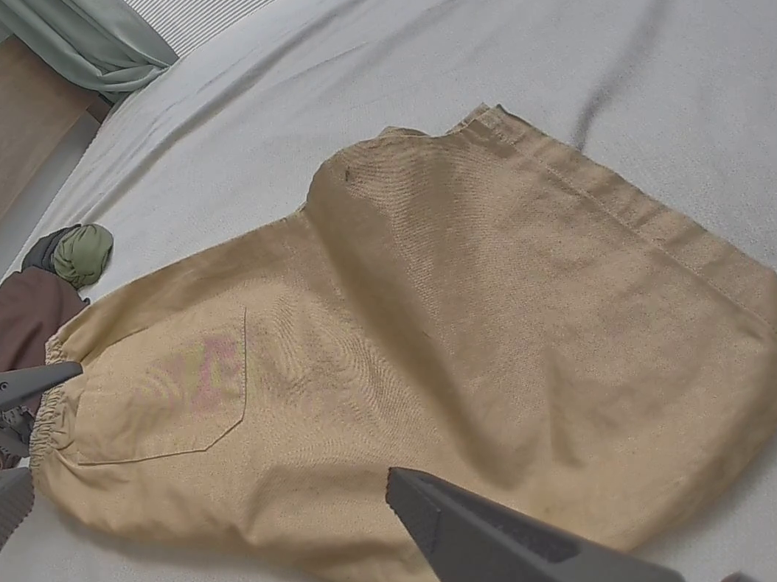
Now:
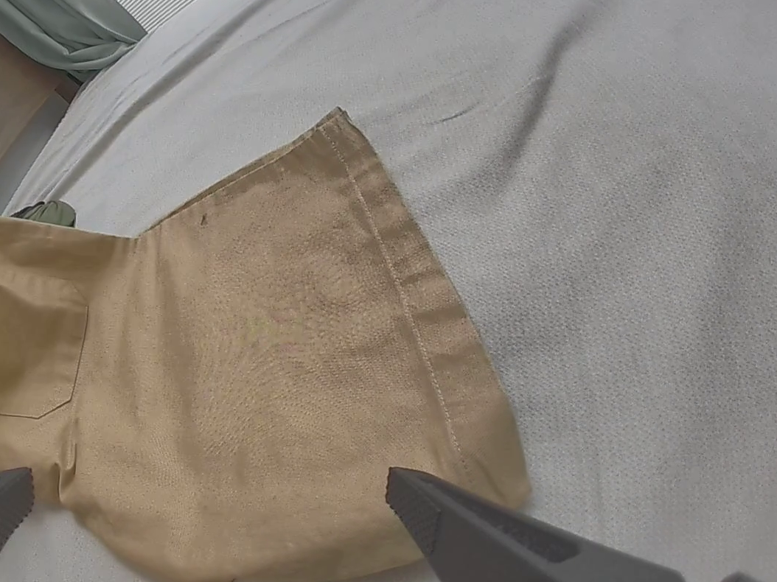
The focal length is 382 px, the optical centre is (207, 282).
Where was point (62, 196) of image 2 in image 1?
[98, 219]
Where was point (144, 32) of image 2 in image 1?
[176, 57]
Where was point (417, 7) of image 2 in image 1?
[454, 58]
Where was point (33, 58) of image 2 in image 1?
[66, 78]
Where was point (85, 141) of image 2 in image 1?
[120, 164]
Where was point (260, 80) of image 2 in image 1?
[301, 121]
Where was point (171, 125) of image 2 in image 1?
[211, 158]
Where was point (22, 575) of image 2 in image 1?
out of view
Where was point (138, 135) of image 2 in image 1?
[176, 165]
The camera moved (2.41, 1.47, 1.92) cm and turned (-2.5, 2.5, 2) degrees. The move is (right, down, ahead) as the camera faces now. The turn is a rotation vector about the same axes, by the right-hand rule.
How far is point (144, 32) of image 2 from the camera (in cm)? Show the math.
Same point in image 1: (176, 57)
Lens distortion: too large to triangulate
Estimated depth: about 116.9 cm
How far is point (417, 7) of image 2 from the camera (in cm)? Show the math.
Same point in image 1: (454, 58)
Lens distortion: too large to triangulate
Estimated depth: about 26.7 cm
